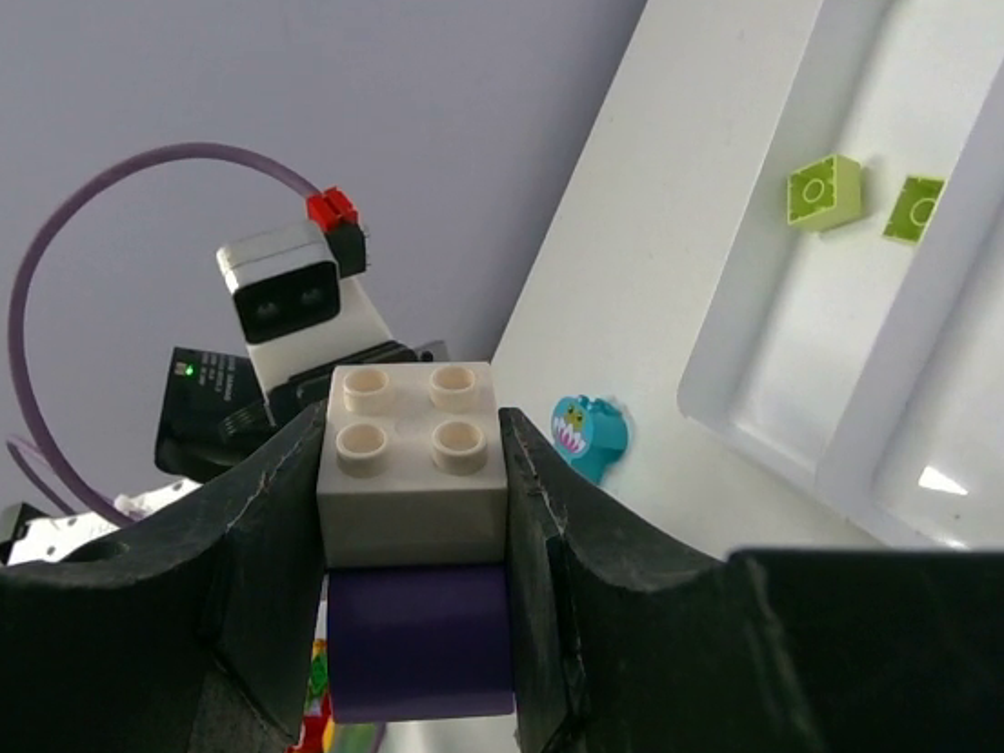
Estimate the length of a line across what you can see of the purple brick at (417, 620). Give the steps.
Physical span ≈ 2.5 cm
Endpoints: (415, 568), (422, 719)
Span in the image = √((422 − 415)² + (719 − 568)²) = 151 px
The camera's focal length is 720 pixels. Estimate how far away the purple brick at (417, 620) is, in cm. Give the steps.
Depth = focal length × physical span ÷ span in the image = 720 × 2.5 ÷ 151 = 11.9 cm
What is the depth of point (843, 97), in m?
0.405
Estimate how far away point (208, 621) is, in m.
0.068
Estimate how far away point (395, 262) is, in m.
0.760
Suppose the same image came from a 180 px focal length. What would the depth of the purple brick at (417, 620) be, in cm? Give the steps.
Depth = focal length × physical span ÷ span in the image = 180 × 2.5 ÷ 151 = 3.0 cm
